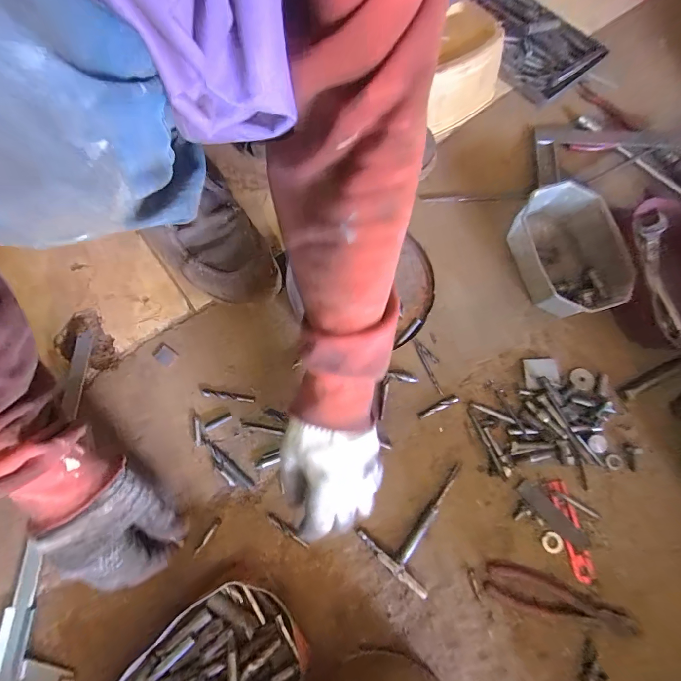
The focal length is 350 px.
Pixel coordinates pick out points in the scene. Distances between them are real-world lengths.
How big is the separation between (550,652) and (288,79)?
59.9cm

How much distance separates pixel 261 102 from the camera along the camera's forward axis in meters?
0.223

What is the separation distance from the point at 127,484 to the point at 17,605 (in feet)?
0.698

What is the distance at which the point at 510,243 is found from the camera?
51.2 cm

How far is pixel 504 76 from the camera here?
21.45 inches

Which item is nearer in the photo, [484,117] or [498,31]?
[498,31]

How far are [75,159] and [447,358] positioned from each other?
44.0cm

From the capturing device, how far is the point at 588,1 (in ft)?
2.042

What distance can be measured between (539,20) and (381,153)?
23.07 inches

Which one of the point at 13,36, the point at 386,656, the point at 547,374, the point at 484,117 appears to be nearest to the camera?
the point at 13,36

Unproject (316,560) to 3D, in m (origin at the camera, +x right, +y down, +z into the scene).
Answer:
(-0.029, 0.268, 0.428)

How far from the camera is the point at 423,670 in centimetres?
38.4

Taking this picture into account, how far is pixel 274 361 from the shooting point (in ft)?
1.540

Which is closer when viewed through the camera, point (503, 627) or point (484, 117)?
point (503, 627)

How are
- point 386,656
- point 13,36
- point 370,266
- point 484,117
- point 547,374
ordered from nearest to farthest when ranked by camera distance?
point 13,36 < point 370,266 < point 386,656 < point 547,374 < point 484,117

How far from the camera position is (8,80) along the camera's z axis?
0.379ft

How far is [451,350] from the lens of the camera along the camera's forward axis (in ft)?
1.608

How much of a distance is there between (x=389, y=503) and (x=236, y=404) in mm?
230

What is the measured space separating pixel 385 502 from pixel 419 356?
0.192 meters

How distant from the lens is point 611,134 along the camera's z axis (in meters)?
0.531

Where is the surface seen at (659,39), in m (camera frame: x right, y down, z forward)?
(0.646, -0.609, 0.712)

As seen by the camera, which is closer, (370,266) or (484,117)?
(370,266)

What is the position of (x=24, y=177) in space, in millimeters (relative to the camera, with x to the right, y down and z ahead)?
(-120, -62, 133)
